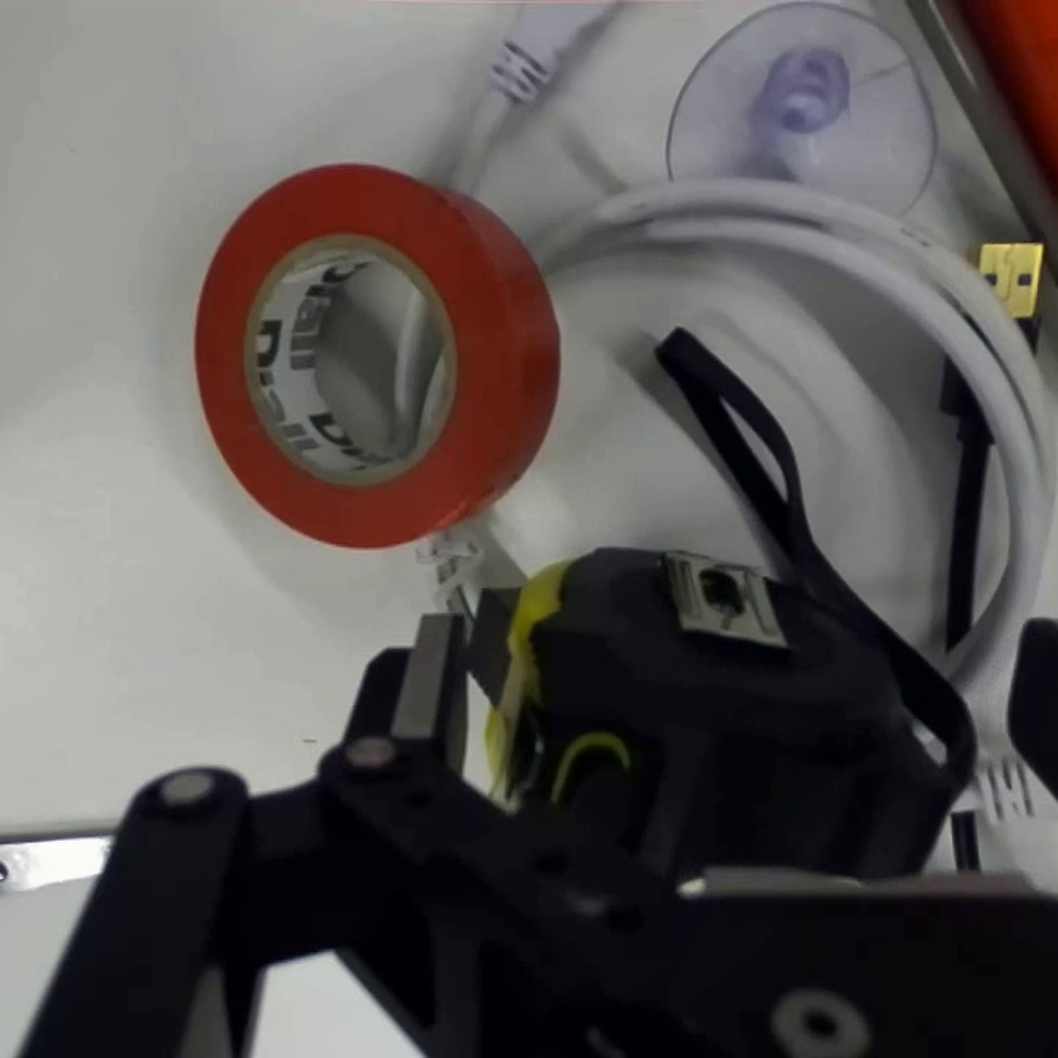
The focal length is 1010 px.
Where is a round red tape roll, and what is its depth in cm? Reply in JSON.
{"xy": [347, 218], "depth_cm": 16.9}
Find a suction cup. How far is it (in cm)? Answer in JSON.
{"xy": [804, 108], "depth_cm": 17.9}
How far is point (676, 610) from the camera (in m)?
0.16
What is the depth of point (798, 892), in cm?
8.9
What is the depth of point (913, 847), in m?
0.15
